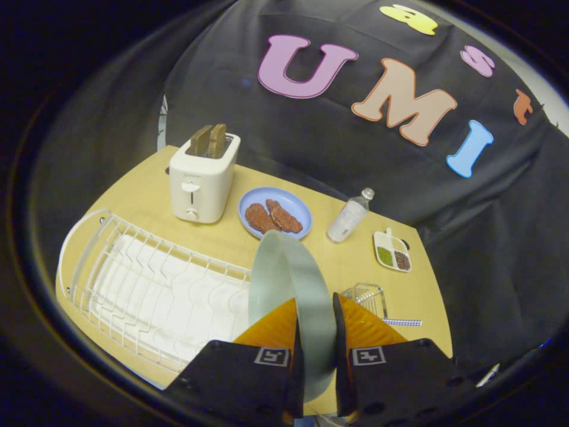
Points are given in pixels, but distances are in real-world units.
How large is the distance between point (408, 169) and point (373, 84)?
423 mm

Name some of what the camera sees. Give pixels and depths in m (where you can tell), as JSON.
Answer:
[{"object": "spoon handle", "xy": [402, 322]}, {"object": "small bottle", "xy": [349, 216], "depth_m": 0.451}, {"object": "white toaster", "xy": [203, 178], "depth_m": 0.345}, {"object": "blue dish", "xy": [280, 196], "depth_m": 0.580}, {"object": "small wire basket", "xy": [367, 296]}, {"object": "table", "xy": [348, 267], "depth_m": 0.463}]

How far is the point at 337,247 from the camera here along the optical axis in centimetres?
50.6

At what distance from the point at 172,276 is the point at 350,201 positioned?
1.431ft

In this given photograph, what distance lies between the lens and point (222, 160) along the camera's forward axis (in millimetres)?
382

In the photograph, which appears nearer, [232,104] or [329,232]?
[329,232]

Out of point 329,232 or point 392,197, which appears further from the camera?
point 392,197

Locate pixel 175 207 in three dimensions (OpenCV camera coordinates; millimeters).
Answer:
(-251, -18, 391)

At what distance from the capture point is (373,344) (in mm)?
66

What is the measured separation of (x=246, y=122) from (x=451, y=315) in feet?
4.540

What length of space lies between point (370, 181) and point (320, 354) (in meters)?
0.783

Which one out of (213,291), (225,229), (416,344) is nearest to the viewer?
(416,344)

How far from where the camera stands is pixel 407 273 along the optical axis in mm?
513

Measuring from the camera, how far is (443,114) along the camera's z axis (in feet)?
1.513

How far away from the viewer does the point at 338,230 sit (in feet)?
1.584

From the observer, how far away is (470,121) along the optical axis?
0.419 metres

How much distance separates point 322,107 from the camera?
0.576 metres

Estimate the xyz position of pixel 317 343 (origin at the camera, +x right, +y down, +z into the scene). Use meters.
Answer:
(0.013, 0.077, 0.077)
